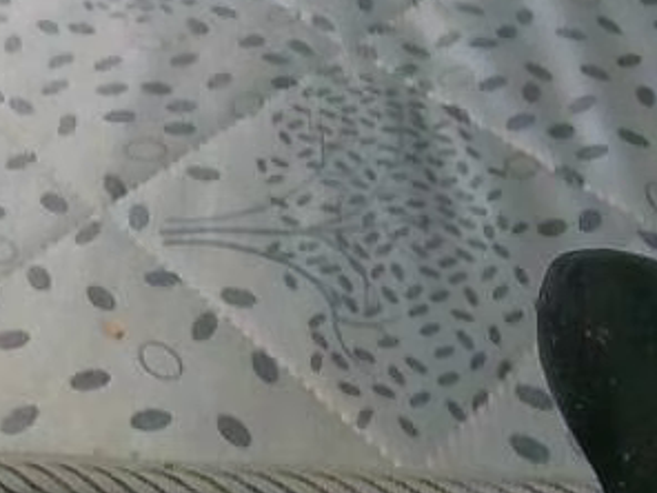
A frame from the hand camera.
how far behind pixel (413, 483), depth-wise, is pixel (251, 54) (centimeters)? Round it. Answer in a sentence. The extra depth of pixel (251, 54) over pixel (413, 483) is 8 centimetres.
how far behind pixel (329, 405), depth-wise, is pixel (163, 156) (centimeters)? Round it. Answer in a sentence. The extra depth of pixel (163, 156) over pixel (329, 405) is 4 centimetres.
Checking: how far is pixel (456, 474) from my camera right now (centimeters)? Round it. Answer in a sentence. The depth of pixel (456, 474) is 20 centimetres.
